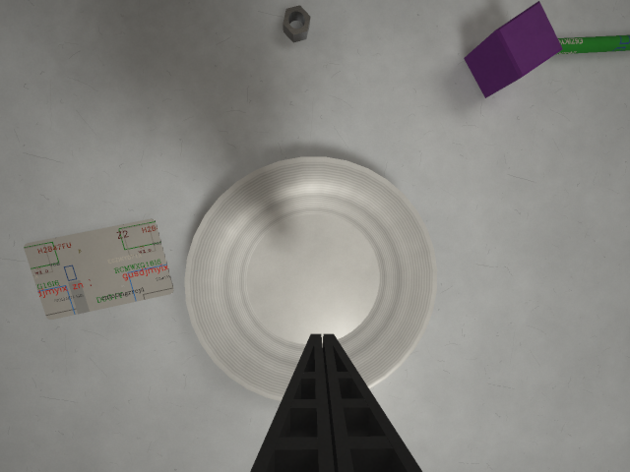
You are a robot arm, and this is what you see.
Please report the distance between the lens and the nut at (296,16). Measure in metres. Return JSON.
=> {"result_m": 0.176}
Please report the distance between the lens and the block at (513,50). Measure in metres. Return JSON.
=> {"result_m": 0.162}
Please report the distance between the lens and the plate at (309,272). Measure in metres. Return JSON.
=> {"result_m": 0.193}
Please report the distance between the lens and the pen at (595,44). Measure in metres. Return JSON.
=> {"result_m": 0.190}
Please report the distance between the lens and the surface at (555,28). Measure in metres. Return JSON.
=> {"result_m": 0.195}
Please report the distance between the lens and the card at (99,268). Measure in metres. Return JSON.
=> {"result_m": 0.183}
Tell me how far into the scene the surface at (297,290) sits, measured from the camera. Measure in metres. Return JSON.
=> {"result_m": 0.193}
